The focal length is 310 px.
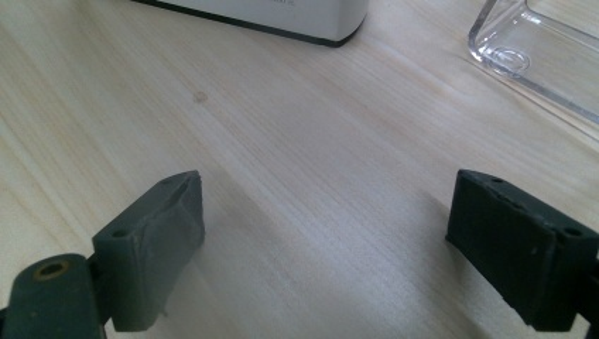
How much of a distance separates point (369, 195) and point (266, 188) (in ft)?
0.119

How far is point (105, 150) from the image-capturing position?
4.62 inches

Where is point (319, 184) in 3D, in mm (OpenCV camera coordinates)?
(7, 5, 109)

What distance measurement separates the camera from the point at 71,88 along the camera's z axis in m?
0.133

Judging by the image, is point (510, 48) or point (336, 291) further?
point (510, 48)

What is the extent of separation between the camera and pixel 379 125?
0.397 ft

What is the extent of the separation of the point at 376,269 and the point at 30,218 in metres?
0.118

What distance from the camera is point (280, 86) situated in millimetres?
131

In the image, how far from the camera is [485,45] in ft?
0.463

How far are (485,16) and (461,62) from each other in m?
0.036

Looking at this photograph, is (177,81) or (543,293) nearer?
(543,293)

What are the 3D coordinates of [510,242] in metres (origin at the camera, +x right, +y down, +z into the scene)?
(0.048, 0.016, 0.068)

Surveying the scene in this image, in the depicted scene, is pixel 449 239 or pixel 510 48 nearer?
pixel 449 239

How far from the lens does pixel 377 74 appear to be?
13.4 centimetres

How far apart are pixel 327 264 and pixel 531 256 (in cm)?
5.3

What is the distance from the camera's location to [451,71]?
134 mm

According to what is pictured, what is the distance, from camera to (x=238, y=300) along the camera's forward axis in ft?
0.301

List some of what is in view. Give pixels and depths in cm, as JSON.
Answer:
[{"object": "organizer", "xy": [536, 57], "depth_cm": 13.7}]
